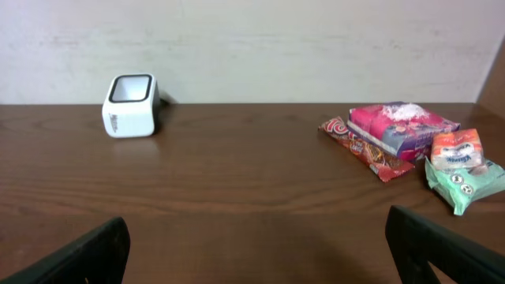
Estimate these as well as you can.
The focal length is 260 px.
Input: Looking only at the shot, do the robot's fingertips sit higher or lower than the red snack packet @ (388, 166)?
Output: lower
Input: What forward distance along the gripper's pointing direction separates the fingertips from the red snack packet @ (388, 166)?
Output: 25.3 cm
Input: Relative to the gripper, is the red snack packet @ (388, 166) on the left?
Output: nope
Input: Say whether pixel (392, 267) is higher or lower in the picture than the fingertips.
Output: lower
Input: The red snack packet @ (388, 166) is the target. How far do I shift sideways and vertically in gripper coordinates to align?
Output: 20.1 cm right, 11.8 cm down
